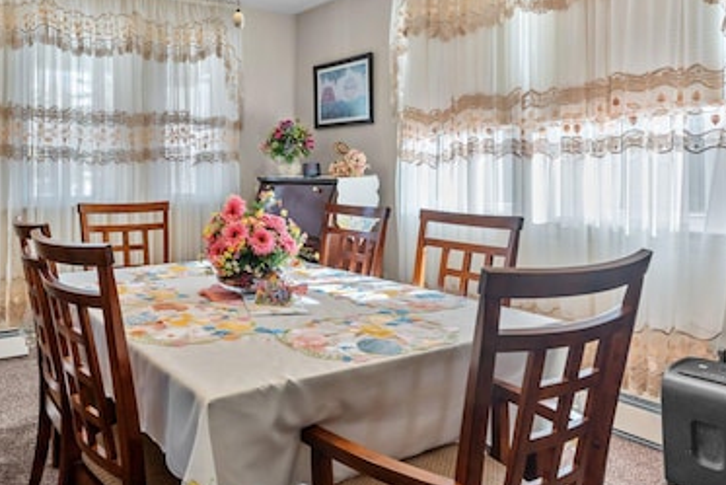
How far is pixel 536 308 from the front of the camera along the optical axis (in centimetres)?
354

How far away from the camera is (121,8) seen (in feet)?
12.9

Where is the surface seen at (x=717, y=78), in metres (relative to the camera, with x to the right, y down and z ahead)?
(1.44, -0.69, 2.62)

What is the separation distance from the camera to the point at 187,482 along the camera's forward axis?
1.17 meters

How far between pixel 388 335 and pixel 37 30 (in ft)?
11.1

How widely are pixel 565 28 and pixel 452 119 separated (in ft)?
2.71

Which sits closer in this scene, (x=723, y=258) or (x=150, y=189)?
(x=723, y=258)

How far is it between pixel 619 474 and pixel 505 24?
2242mm

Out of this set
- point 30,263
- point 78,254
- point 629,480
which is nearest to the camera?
point 78,254

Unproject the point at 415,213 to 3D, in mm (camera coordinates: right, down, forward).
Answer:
(329, -208, 4010)

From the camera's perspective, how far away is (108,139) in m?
3.93

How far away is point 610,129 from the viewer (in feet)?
9.71

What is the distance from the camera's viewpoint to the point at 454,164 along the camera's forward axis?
3.66m

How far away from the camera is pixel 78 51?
3.74m

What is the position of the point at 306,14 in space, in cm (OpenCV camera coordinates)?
(-49, -196, 486)

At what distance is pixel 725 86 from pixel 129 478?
2.65m

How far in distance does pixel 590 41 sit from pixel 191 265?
220cm

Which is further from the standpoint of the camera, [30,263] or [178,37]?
[178,37]

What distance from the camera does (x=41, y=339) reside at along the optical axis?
1.62 metres

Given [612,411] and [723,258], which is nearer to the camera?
[612,411]

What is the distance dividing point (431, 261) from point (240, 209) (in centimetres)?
208

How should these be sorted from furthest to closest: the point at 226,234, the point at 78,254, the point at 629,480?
the point at 629,480 → the point at 226,234 → the point at 78,254

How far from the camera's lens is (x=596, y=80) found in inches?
117
